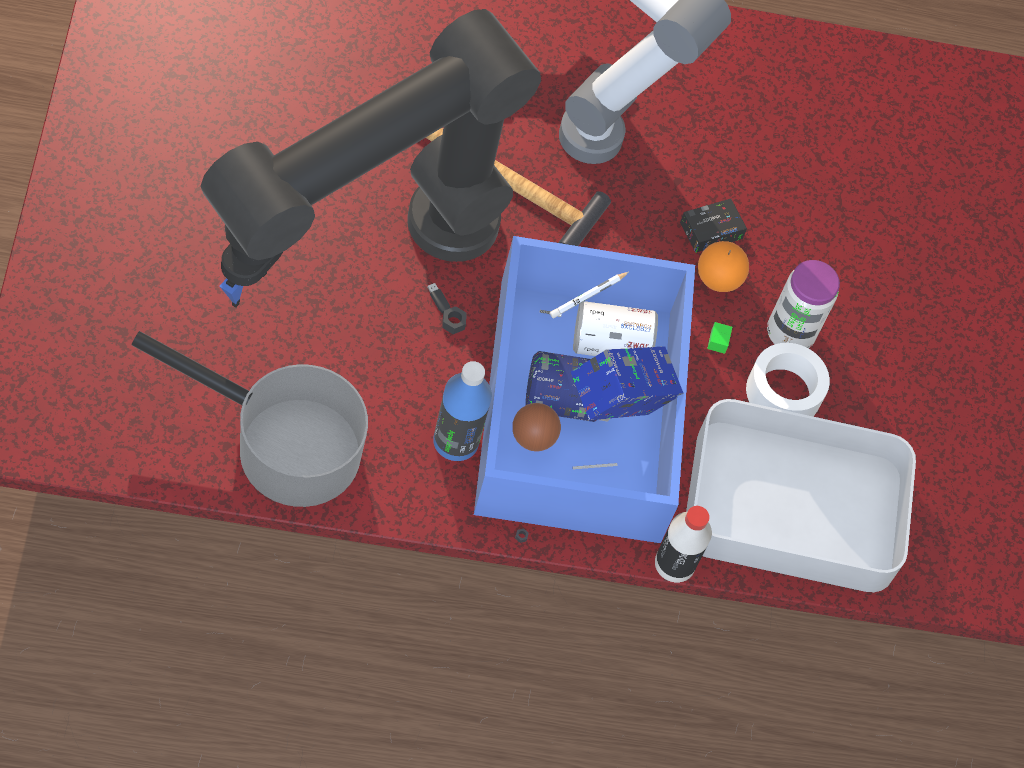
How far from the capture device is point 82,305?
317.1 cm

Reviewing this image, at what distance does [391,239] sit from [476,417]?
0.39 m

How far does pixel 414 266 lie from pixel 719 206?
18.33 inches

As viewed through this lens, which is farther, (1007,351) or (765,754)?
(765,754)

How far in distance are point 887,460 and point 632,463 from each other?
37.0cm

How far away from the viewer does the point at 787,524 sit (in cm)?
315.5

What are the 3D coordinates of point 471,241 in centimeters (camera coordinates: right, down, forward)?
(-5.8, -20.5, 326.8)

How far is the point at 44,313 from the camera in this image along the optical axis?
10.356ft

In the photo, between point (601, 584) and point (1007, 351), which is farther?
point (601, 584)

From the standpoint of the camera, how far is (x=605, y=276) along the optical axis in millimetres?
3227

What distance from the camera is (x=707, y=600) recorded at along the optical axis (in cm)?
375.2

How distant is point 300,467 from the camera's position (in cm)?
309.2

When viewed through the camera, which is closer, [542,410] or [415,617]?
[542,410]

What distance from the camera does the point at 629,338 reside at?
3145mm

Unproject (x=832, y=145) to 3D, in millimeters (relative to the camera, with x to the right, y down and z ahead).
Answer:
(491, -366, 3484)

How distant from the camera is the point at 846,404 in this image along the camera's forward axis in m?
3.27

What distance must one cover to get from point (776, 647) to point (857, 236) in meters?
0.73
